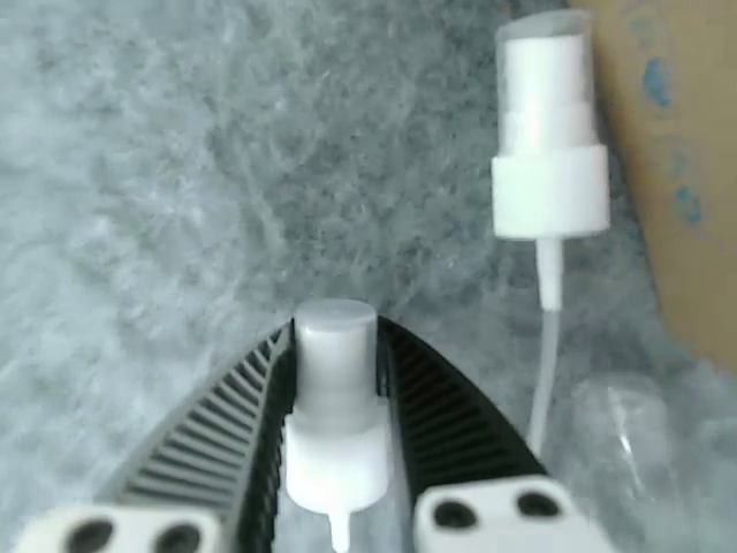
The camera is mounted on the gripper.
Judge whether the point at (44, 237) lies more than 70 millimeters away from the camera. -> yes
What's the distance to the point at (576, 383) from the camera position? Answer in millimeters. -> 136 millimeters
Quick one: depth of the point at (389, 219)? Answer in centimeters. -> 13.0 centimeters
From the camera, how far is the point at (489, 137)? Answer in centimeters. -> 12.5 centimeters
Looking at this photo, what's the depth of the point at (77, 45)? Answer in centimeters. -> 12.1 centimeters
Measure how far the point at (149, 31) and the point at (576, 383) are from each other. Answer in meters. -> 0.136 meters
